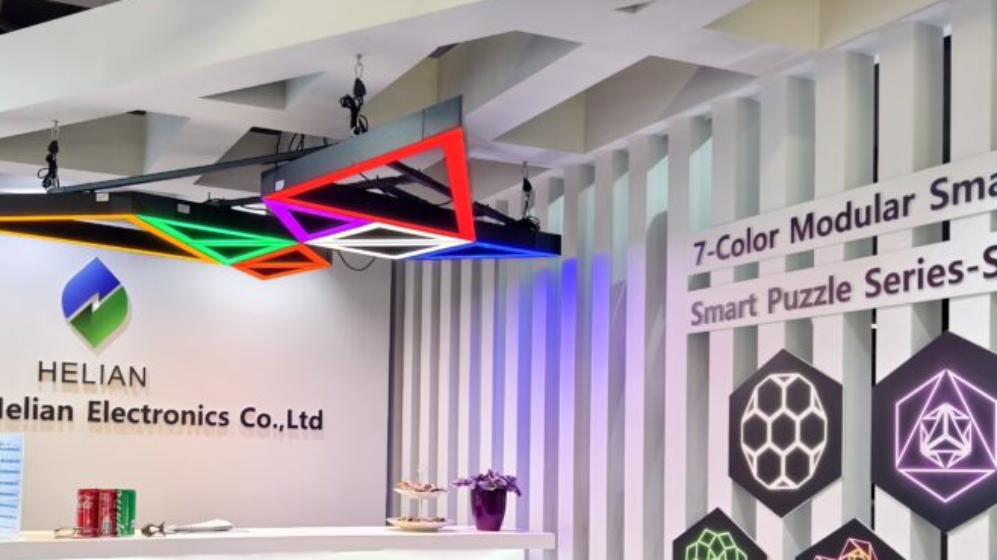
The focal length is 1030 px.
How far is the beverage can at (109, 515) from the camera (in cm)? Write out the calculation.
Edge pixels: (107, 488), (107, 537)
True size ≈ 15.0 cm
Size in the image = 537 - 488 = 49 px
Depth = focal length · true size / size in the image = 1030 · 15.0 / 49 = 315.3 cm
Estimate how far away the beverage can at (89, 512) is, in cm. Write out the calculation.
Edge pixels: (88, 488), (86, 537)
True size ≈ 14.8 cm
Size in the image = √((88 - 86)² + (537 - 488)²) = 49 px
Depth = focal length · true size / size in the image = 1030 · 14.8 / 49 = 311.1 cm
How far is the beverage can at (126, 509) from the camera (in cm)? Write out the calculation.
Edge pixels: (126, 488), (126, 536)
True size ≈ 14.7 cm
Size in the image = 536 - 488 = 48 px
Depth = focal length · true size / size in the image = 1030 · 14.7 / 48 = 315.4 cm
